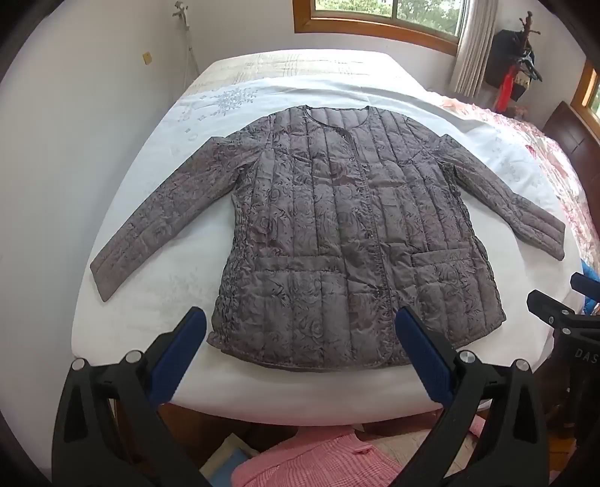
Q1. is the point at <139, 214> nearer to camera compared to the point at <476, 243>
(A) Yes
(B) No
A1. B

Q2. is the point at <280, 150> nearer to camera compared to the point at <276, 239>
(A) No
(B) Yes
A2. A

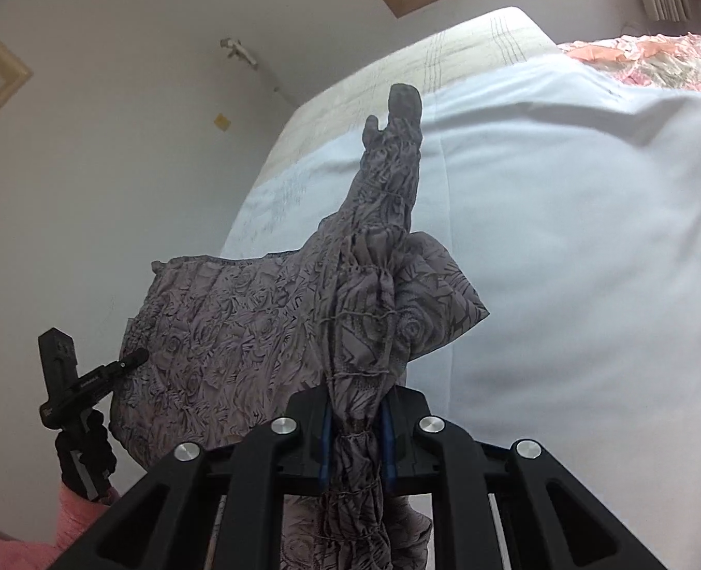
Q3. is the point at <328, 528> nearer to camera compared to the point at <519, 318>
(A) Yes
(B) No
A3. A

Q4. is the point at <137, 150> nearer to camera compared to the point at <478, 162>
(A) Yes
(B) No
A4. B

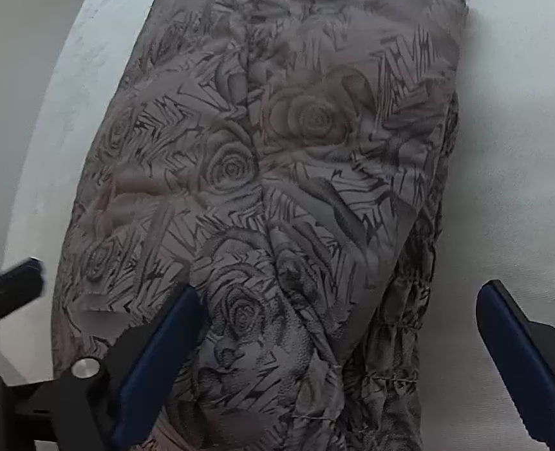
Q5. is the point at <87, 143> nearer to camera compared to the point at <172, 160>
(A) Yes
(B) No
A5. B

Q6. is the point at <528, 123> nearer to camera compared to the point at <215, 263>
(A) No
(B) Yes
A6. A

